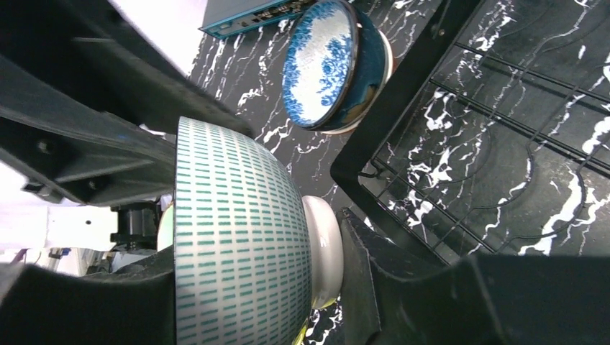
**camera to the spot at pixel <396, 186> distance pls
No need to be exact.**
roughly 327 millimeters

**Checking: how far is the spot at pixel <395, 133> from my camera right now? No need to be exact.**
roughly 335 millimeters

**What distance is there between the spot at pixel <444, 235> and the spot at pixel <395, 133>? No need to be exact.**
roughly 116 millimeters

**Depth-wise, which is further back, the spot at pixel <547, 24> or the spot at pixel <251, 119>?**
the spot at pixel <251, 119>

